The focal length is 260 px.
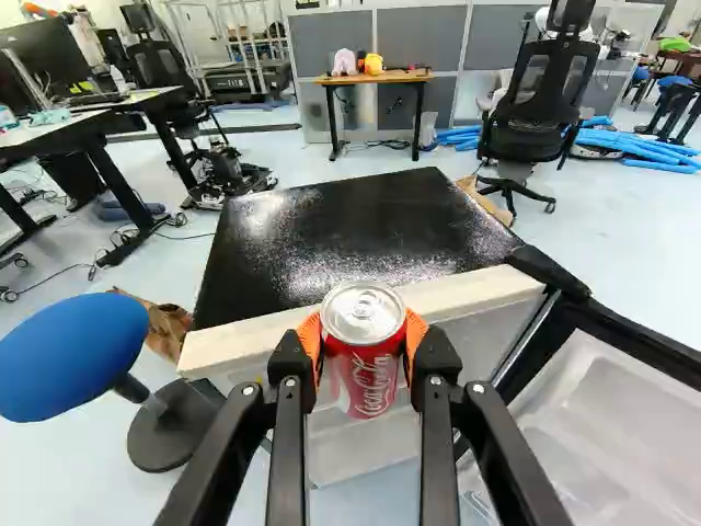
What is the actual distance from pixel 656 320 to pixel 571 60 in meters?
1.313

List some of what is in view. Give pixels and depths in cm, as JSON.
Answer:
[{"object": "red can", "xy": [369, 382], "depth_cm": 17.6}, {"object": "stool seat", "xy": [78, 356], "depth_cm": 52.4}]

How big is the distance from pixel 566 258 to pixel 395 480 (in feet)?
4.992

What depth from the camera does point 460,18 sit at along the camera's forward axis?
236.5cm

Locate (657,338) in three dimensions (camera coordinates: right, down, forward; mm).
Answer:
(315, 68, 267)

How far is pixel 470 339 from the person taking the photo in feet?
1.211

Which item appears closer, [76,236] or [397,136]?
[76,236]

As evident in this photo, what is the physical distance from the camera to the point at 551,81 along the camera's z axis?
132.2 cm

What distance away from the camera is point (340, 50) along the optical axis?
2.262 meters

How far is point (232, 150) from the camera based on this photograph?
2034 millimetres

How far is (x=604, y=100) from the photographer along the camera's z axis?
8.684ft

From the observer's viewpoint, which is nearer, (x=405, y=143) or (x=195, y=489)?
(x=195, y=489)

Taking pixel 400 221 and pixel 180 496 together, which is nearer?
pixel 180 496

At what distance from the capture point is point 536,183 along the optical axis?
2.217 meters

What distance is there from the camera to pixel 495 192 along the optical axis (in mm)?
2056

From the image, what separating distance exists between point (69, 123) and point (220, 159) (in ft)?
2.964

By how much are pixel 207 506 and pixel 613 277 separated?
76.97 inches

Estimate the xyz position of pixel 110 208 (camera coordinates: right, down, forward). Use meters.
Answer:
(-2.104, -0.544, 2.156)
